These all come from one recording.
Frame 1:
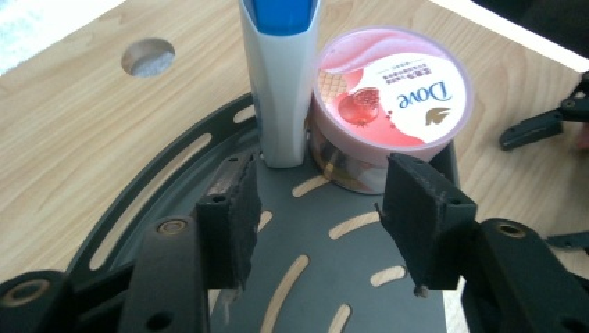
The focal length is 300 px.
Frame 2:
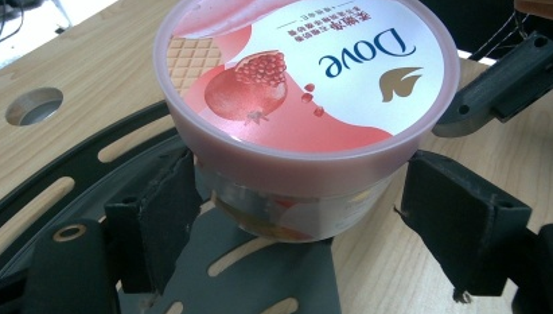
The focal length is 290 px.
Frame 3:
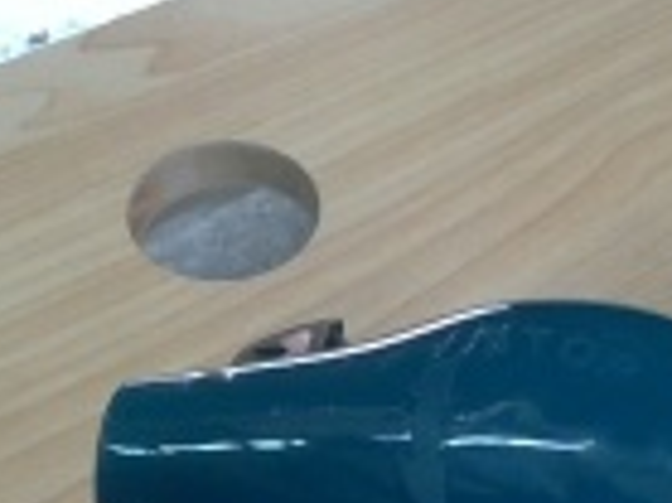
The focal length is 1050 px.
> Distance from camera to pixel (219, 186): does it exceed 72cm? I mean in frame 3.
No.
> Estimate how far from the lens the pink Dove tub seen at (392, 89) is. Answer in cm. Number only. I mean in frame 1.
17.8
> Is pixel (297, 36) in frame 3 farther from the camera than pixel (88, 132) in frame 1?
Yes.
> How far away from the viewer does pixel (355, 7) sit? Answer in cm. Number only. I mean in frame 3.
34.4
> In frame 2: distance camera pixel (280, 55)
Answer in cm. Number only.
7.8
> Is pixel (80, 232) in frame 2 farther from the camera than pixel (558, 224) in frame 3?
No.
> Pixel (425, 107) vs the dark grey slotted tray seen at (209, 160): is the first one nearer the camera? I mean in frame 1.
Yes.
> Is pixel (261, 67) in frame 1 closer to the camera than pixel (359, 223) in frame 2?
Yes.
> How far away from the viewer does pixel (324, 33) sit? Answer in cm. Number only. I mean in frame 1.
30.0
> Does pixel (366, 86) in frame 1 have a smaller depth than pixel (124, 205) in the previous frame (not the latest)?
No.
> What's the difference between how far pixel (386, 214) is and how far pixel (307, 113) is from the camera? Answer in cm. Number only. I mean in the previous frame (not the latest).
12.4
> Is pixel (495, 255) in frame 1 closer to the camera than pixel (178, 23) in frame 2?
Yes.
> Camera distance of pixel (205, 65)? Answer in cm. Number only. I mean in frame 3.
32.5
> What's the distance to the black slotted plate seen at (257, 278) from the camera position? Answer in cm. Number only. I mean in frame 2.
17.2
